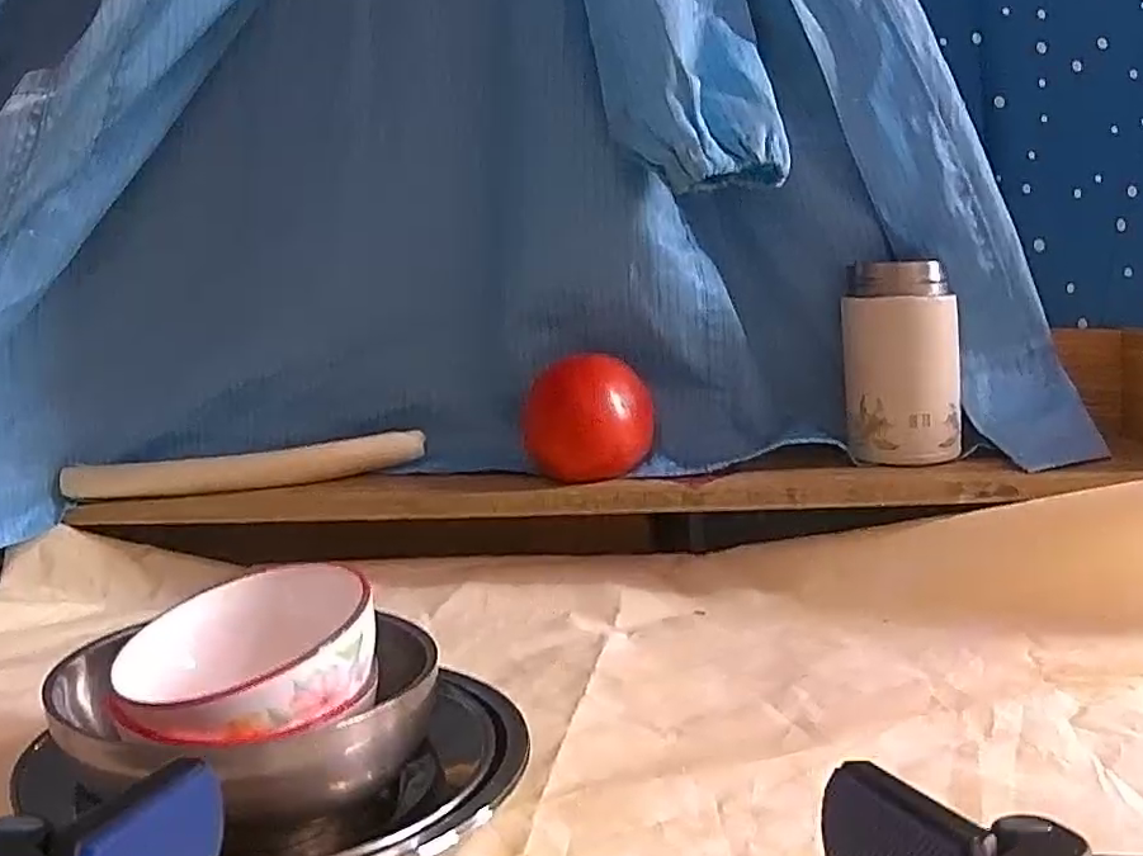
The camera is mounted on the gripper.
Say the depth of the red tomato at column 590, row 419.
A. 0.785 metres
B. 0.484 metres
B.
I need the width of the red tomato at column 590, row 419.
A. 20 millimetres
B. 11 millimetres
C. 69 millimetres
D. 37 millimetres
C.
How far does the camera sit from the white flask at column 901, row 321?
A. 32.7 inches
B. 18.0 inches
B.
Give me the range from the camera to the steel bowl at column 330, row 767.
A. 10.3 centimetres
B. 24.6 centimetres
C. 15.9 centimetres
B.
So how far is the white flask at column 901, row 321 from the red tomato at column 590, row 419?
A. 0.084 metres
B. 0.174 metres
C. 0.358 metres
B.
